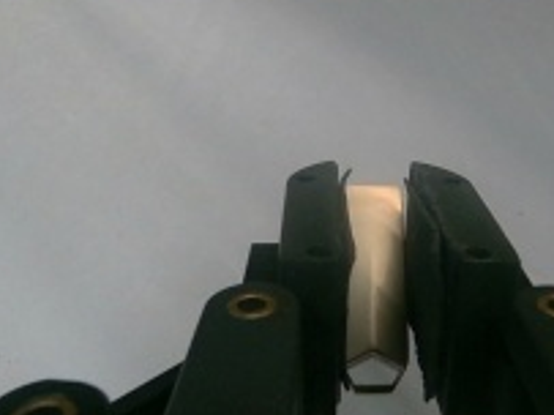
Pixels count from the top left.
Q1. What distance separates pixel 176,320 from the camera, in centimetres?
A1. about 13.5 centimetres

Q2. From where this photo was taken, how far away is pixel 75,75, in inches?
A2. about 7.1 inches

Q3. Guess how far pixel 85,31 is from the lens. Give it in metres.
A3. about 0.190 metres

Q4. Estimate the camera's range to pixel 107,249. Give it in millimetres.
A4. about 146 millimetres

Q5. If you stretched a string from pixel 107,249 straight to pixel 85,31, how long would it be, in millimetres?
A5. about 81 millimetres

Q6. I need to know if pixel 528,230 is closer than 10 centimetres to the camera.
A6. no

